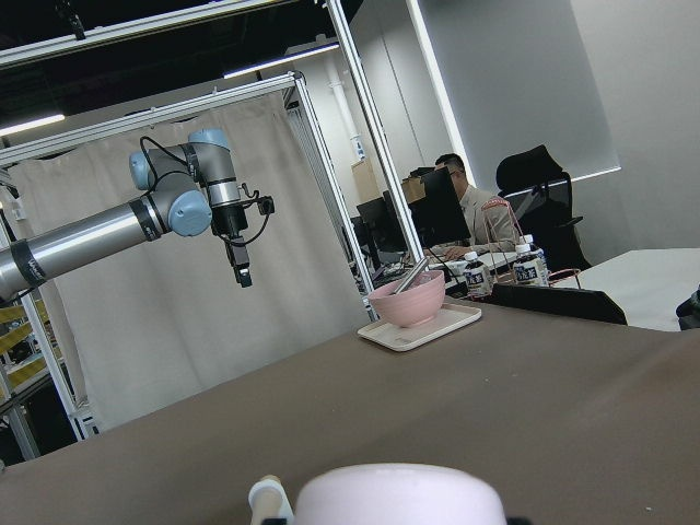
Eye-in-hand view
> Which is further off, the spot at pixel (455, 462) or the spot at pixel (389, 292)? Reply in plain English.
Of the spot at pixel (455, 462) and the spot at pixel (389, 292), the camera is farther from the spot at pixel (389, 292).
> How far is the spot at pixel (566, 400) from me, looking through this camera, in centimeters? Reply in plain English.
Relative to the camera, the spot at pixel (566, 400) sits at a depth of 62.0 centimeters.
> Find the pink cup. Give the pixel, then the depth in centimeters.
(399, 494), 11.8 centimeters
